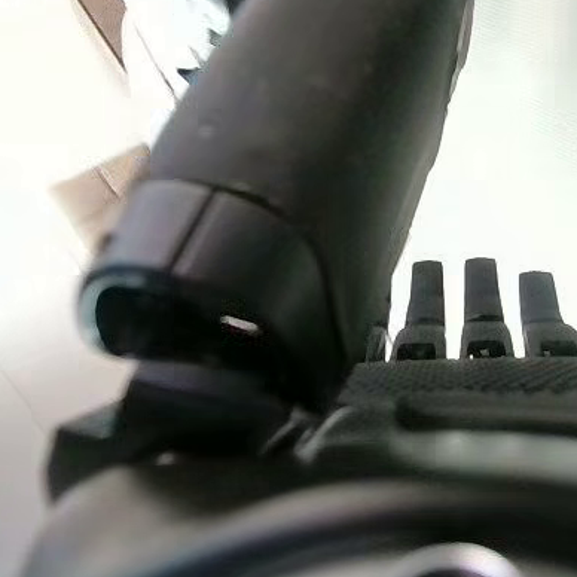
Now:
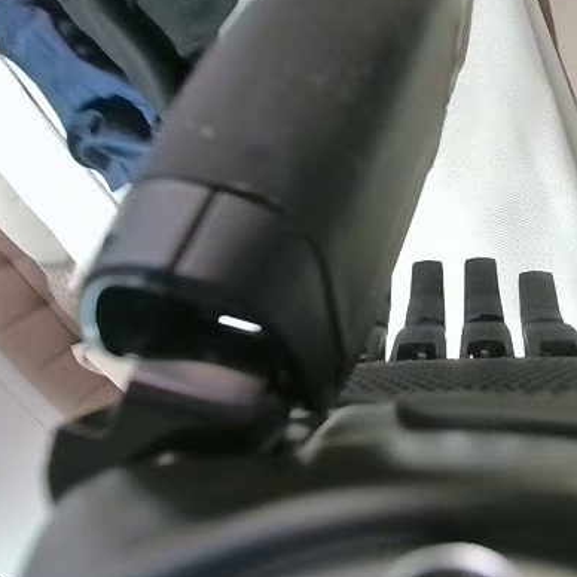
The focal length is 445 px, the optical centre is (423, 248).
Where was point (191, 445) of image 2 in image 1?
on the gripper
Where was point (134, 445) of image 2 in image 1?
on the gripper
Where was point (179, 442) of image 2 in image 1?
on the gripper
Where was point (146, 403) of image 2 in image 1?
on the gripper
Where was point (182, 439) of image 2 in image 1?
on the gripper
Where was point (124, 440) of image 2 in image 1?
on the gripper
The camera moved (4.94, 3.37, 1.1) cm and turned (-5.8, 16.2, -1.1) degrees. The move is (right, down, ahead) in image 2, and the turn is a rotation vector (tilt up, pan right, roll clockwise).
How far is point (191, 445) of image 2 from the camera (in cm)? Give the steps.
In image 1: it moves with the camera, so can't triangulate
Depth by eye ~ 5.2 cm
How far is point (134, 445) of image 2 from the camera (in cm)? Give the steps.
In image 1: it moves with the camera, so can't triangulate
Depth by eye ~ 5.2 cm
